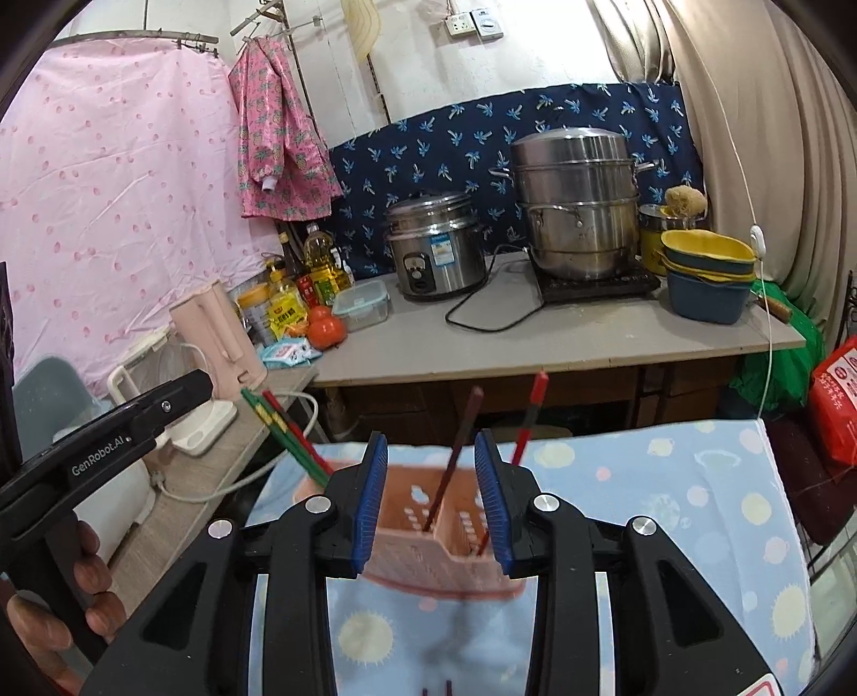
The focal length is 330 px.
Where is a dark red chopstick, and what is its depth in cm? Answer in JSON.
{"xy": [272, 400], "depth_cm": 27.4}
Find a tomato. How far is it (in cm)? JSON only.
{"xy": [325, 332], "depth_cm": 75.5}
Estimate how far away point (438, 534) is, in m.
0.227
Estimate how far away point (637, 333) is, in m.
0.527
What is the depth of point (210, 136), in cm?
71.1
